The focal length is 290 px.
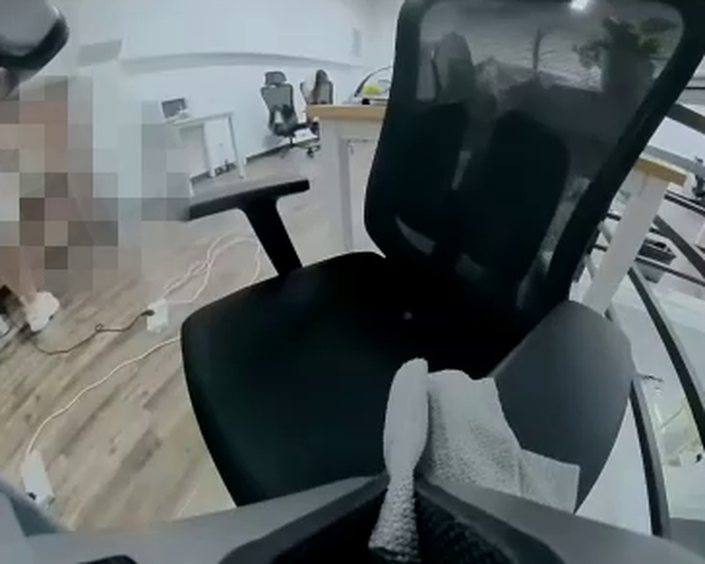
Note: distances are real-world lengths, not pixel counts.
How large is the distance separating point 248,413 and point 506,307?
41.1 centimetres

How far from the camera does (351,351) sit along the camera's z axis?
17.19 inches

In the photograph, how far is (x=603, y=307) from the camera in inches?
21.40

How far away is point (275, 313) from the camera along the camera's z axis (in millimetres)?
509

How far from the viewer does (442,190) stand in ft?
1.55

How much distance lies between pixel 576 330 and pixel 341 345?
13.08 inches

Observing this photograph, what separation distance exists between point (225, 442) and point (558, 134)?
58.6 cm

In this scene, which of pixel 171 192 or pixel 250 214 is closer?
pixel 250 214

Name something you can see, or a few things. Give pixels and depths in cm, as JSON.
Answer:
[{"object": "pale grey cloth", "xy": [448, 438], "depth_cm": 10.0}, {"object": "black office chair", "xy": [361, 355], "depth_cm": 43.0}]

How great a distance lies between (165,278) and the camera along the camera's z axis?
158.4 centimetres

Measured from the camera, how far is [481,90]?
389 millimetres

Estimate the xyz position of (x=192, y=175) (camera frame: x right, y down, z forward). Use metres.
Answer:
(-1.870, -1.271, 3.295)

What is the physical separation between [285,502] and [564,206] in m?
0.41

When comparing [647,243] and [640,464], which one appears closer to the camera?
[640,464]

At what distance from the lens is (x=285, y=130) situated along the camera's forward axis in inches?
160.31

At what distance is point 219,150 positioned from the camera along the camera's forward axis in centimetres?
353.3

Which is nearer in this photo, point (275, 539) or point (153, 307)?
point (275, 539)

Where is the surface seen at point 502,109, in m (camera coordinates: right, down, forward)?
(0.203, -0.257, 0.366)
